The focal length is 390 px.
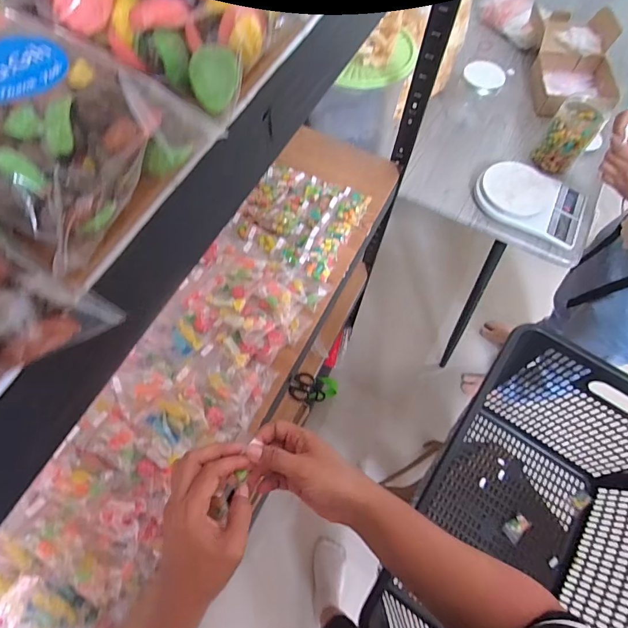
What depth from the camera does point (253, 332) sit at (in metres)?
0.545

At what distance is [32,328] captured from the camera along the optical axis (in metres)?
0.097

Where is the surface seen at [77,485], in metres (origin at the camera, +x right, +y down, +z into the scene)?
(-0.277, 0.201, 0.454)

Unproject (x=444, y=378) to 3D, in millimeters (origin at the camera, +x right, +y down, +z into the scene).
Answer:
(458, 229, 1389)

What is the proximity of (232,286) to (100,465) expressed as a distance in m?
0.282

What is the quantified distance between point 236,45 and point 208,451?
33.0cm

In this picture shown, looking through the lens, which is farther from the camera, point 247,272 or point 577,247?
point 577,247

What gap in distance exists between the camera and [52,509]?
442mm

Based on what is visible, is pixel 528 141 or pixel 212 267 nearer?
pixel 212 267

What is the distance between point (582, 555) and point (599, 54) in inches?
40.90

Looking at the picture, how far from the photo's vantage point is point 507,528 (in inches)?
30.93

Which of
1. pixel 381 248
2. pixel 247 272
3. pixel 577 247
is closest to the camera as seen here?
pixel 247 272

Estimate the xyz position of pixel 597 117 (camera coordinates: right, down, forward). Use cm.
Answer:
(53.2, -36.9, 75.5)

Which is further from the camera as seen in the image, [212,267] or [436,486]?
[436,486]

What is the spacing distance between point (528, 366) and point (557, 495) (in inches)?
12.16

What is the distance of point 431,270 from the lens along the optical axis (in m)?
1.652

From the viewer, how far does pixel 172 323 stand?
55.2 centimetres

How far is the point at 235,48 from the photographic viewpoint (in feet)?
0.453

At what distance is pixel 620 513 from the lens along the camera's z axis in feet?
2.408

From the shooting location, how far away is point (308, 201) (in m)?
0.675

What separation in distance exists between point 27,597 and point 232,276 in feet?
1.424

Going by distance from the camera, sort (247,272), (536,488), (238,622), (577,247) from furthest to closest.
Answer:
(238,622)
(536,488)
(577,247)
(247,272)

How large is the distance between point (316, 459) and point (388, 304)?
3.745 feet
